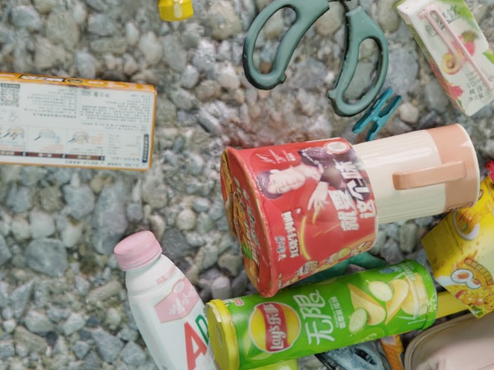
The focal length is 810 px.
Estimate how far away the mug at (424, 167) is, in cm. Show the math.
Endpoints: (370, 185), (478, 162)
Physical size ≈ 10.2 cm
Apparent size = √((478 − 370)² + (185 − 162)²) = 110 px
Depth = focal length × physical size ÷ apparent size = 810 × 10.2 ÷ 110 = 75.1 cm
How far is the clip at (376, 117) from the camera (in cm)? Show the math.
Endpoints: (391, 88), (355, 134)
Physical size ≈ 5.6 cm
Apparent size = √((391 − 355)² + (134 − 88)²) = 58 px
Depth = focal length × physical size ÷ apparent size = 810 × 5.6 ÷ 58 = 78.2 cm
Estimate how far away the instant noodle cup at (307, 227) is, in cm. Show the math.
Endpoints: (272, 145), (272, 296)
Physical size ≈ 13.5 cm
Apparent size = 296 − 145 = 151 px
Depth = focal length × physical size ÷ apparent size = 810 × 13.5 ÷ 151 = 72.4 cm
